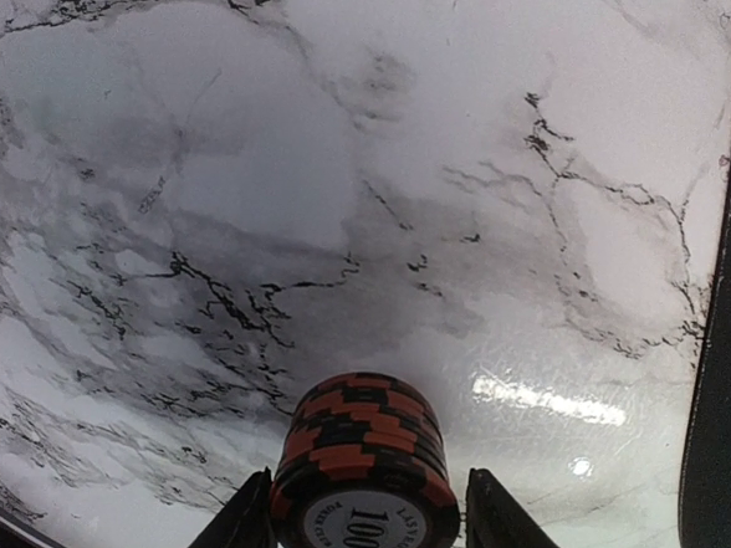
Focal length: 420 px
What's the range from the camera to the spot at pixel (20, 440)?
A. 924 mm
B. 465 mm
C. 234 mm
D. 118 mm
D
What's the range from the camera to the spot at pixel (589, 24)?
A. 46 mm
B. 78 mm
B
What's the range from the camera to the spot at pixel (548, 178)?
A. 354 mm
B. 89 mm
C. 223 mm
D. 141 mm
B
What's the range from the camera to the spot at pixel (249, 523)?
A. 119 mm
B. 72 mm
B
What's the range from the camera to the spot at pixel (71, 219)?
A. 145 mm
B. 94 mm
B
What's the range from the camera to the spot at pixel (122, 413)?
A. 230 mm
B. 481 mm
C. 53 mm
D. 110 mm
D
